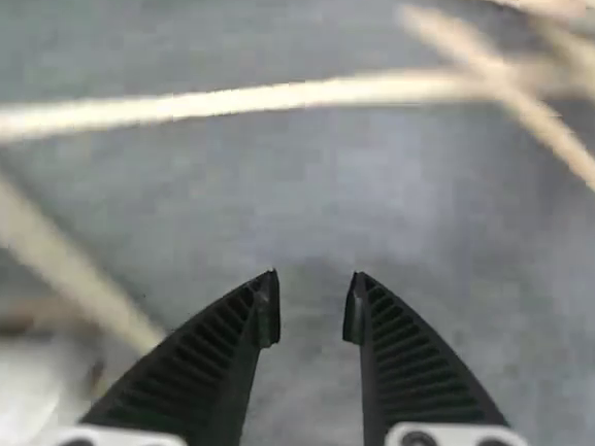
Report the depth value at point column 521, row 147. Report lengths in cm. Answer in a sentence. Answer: Point column 521, row 147 is at a depth of 12.7 cm.
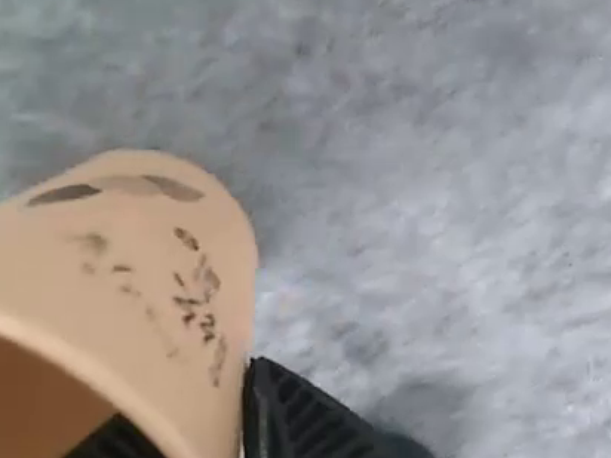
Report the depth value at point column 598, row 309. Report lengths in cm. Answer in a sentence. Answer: Point column 598, row 309 is at a depth of 19.8 cm.
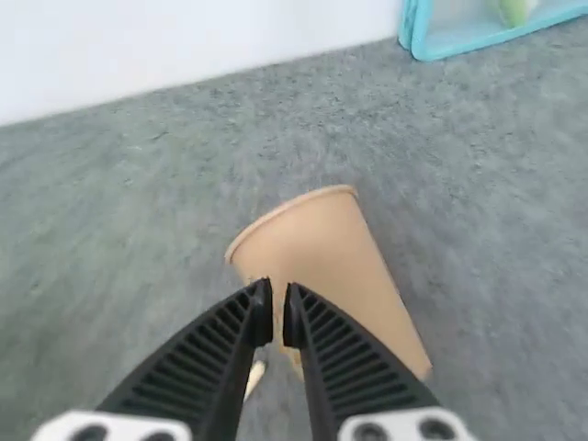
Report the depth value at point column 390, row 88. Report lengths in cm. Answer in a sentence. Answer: Point column 390, row 88 is at a depth of 30.5 cm.
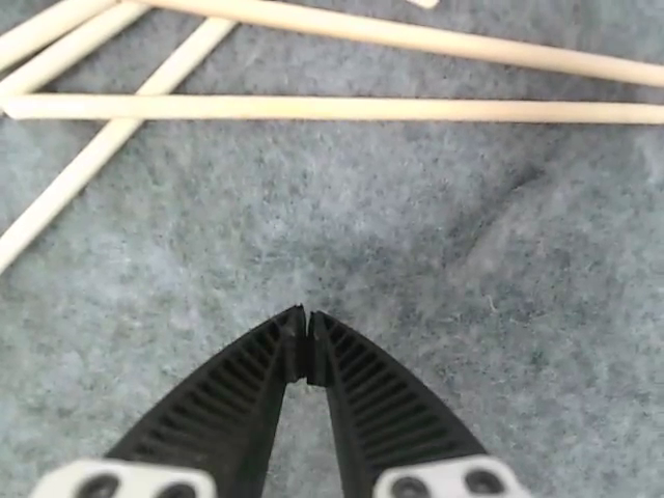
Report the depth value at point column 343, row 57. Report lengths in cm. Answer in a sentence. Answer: Point column 343, row 57 is at a depth of 12.8 cm.
